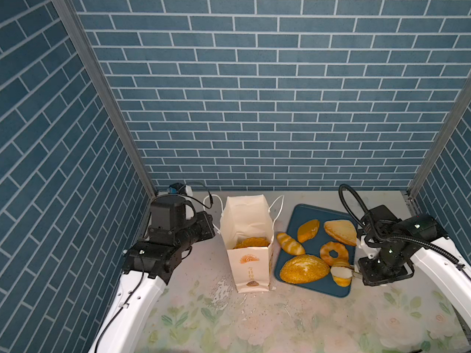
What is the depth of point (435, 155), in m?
1.120
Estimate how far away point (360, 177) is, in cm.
122.7
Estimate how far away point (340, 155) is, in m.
1.138
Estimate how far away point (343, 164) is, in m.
1.167
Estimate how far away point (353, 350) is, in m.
0.818
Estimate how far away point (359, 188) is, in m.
1.276
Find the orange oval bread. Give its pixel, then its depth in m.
(308, 230), 1.045 m
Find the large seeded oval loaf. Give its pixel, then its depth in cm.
(300, 269), 93.0 cm
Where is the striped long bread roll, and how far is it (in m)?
(288, 243), 1.018 m
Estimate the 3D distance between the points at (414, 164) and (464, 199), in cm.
28.7
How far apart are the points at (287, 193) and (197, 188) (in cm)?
42.0
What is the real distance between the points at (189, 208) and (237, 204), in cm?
32.5
